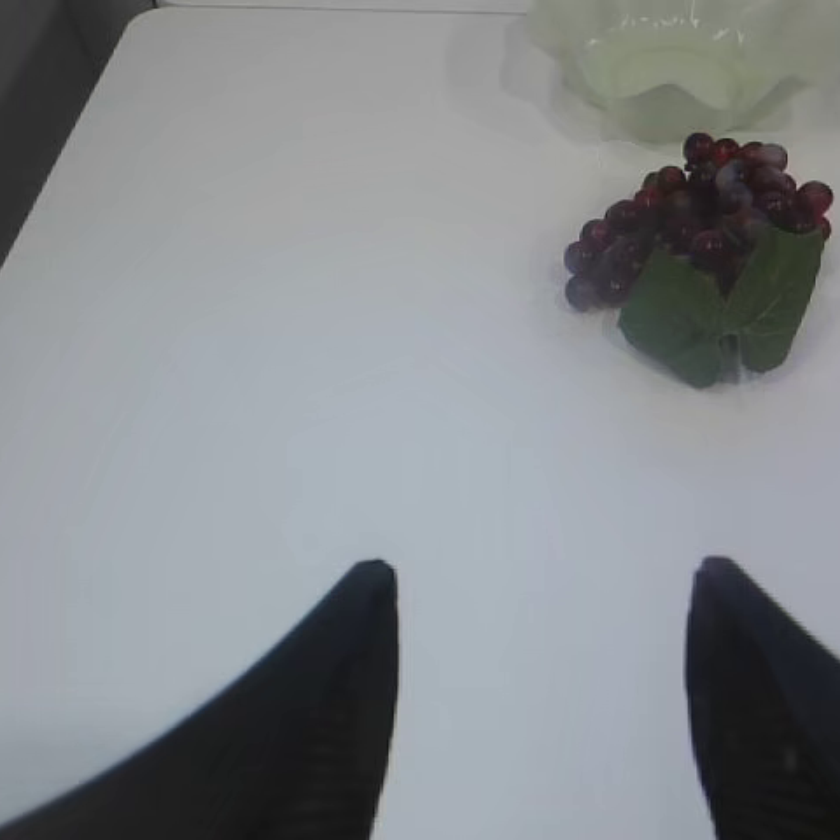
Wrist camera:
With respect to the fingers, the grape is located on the right.
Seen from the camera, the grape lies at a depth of 47.6 centimeters.
